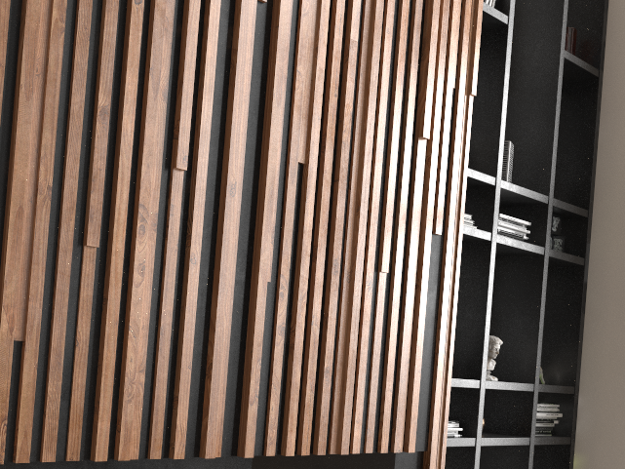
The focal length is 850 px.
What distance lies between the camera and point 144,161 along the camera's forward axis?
2.73 meters

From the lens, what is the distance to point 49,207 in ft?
8.17

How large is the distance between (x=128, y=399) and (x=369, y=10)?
1.85 meters

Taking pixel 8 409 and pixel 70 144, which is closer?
pixel 8 409

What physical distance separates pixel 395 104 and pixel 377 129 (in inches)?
5.9

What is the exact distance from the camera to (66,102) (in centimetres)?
258

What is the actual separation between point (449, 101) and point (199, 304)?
1619 mm

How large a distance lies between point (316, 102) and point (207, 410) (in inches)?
48.1

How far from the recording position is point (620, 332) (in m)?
4.84

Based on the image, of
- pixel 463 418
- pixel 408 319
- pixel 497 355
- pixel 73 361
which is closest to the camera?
pixel 73 361

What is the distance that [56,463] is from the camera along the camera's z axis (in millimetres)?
2939

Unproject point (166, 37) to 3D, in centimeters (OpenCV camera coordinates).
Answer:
(-47, -63, 283)

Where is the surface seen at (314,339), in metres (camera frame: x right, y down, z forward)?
(0.01, 0.40, 3.22)

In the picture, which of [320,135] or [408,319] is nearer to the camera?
[320,135]

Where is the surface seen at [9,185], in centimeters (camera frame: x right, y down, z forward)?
(-86, -14, 242)

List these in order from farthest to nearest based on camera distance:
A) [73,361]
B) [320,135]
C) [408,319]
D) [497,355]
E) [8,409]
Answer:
1. [497,355]
2. [408,319]
3. [320,135]
4. [73,361]
5. [8,409]

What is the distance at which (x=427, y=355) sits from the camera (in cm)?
374

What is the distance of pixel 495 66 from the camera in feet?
14.9

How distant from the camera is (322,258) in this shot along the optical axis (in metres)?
3.27

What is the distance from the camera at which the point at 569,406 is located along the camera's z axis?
16.2 ft

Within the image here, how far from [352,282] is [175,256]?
849 millimetres

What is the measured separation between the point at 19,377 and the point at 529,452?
3.06 metres

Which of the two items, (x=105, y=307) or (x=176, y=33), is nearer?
(x=105, y=307)
